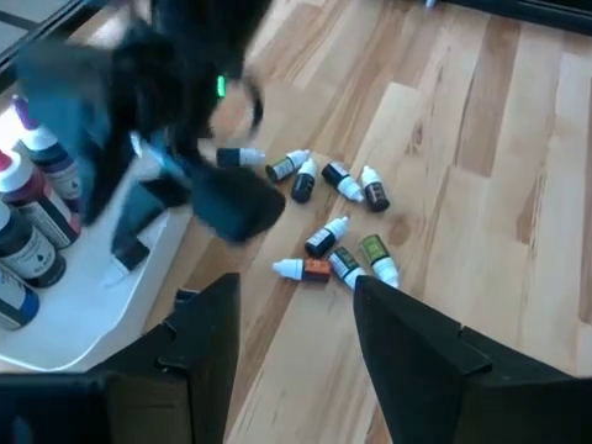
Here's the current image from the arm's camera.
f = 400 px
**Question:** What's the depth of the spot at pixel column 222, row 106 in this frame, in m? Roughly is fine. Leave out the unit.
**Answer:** 0.46

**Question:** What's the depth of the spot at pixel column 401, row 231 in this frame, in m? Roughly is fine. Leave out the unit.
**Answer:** 0.38

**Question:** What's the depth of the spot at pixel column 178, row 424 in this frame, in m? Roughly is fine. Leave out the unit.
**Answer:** 0.05

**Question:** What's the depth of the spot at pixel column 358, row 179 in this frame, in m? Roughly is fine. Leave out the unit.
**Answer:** 0.41

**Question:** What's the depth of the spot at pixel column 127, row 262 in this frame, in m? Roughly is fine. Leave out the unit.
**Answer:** 0.31

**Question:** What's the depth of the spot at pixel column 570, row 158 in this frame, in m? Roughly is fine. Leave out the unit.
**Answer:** 0.45

